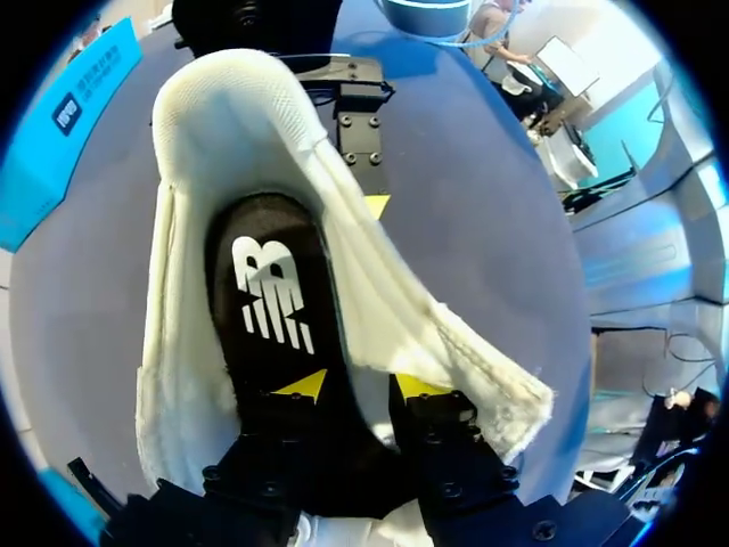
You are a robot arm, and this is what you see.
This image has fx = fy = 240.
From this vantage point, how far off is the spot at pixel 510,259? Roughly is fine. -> 7 inches
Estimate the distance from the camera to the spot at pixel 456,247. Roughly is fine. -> 7 inches
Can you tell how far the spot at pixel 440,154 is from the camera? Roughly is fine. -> 8 inches
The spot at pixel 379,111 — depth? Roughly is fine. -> 7 inches
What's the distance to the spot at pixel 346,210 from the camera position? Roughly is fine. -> 3 inches
